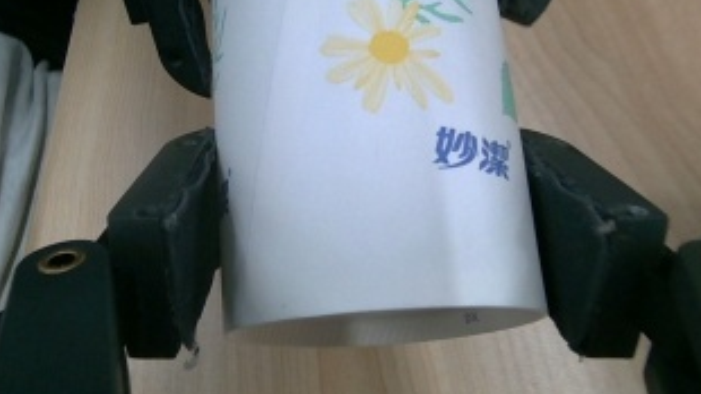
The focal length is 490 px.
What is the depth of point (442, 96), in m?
0.071
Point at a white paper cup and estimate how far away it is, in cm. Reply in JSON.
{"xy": [381, 243], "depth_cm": 6.5}
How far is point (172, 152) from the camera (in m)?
0.082
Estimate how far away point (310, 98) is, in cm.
7.2
